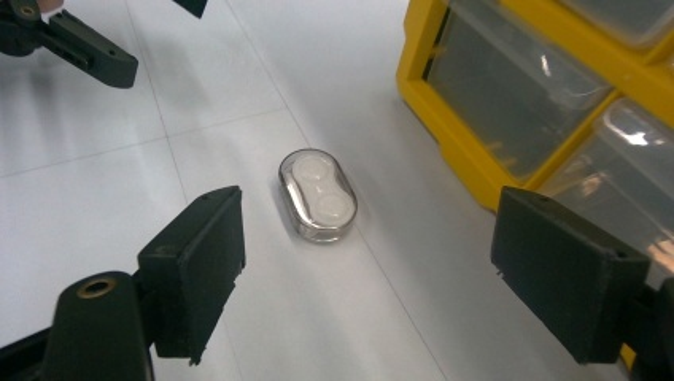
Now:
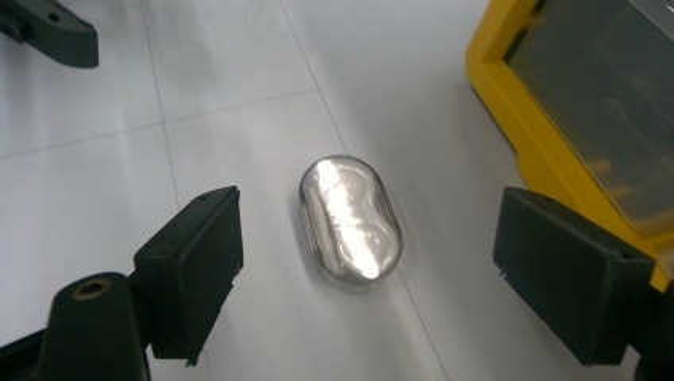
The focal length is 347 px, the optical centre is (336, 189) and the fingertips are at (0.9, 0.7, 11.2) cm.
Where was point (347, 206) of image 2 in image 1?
[315, 183]
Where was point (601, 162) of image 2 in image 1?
[496, 144]
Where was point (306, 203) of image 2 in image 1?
[284, 184]
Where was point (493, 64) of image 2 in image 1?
[415, 81]
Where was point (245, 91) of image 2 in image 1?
[230, 111]
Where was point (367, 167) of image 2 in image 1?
[329, 156]
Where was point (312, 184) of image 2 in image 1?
[288, 171]
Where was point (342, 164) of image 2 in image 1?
[309, 155]
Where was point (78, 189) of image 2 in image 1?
[103, 189]
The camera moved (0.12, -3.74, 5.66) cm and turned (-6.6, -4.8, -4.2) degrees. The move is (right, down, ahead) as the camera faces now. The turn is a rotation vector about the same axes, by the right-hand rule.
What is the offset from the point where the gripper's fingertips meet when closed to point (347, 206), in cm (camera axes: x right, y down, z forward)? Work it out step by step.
Same point in image 1: (315, 183)
Lens distortion: small
Without the rotation = (315, 183) rotated by (6.6, 4.8, 4.2) degrees = (346, 142)
Parallax in y = 142 - 206 = -64 px
Pixels from centre = 142 - 189 = -47 px
Depth = (focal length · move down - pixels from centre · move ahead) / parallax = (347 · (-3.74) - (-47) · 5.66) / (-64) = (-1297.78 - (-266.02)) / (-64) = -1031.76 / (-64) = 16.1 cm
Right of the camera = (x - centre x) · depth / focal length = (347 - 336) · 16.1 / 347 = 0.5 cm
Down from the camera = (y - centre y) · depth / focal length = (206 - 189) · 16.1 / 347 = 0.8 cm
Offset = (right, down, depth) - fingertips = (0.5, 0.8, 16.1) - (0.9, 0.7, 11.2) = (-0.4, 0.1, 4.9) cm
If I closed now, would that point be between the fingertips? no
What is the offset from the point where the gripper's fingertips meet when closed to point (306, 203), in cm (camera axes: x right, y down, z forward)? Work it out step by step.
Same point in image 1: (284, 184)
Lens distortion: small
Without the rotation = (284, 184) rotated by (6.6, 4.8, 4.2) degrees = (315, 141)
Parallax in y = 141 - 203 = -62 px
Pixels from centre = 141 - 189 = -48 px
Depth = (focal length · move down - pixels from centre · move ahead) / parallax = (347 · (-3.74) - (-48) · 5.66) / (-62) = (-1297.78 - (-271.68)) / (-62) = -1026.1 / (-62) = 16.5 cm
Right of the camera = (x - centre x) · depth / focal length = (306 - 336) · 16.5 / 347 = -1.4 cm
Down from the camera = (y - centre y) · depth / focal length = (203 - 189) · 16.5 / 347 = 0.7 cm
Offset = (right, down, depth) - fingertips = (-1.4, 0.7, 16.5) - (0.9, 0.7, 11.2) = (-2.3, 0.0, 5.3) cm
If I closed now, would that point be between the fingertips? no
